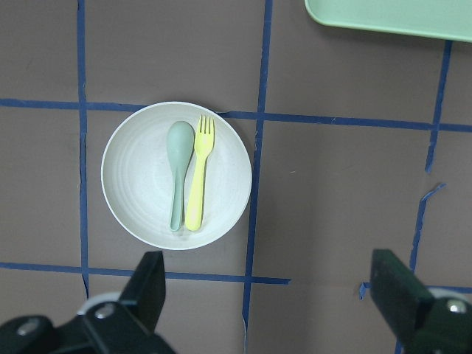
Does the light-green tray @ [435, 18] lie closer than 0.2 metres to the tips of the claw?
Answer:
no
how much left or right till im lined up with the fork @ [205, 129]
Measure in meters.
Answer:
left: 0.067 metres
What planar move lines the claw up with the grey-green spoon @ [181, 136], no forward motion, in meters?
Answer:
left: 0.099 metres / up: 0.028 metres
Does aligning the hand with the plate @ [136, 175] involve moving right?
Answer:
no
How far is the fork from the tool's pointing line, up or down, in the wrist camera image, in meters?
Answer:
up: 0.037 metres
would 0.18 metres of forward travel leave the gripper short of the plate @ [136, 175]
Answer:
yes
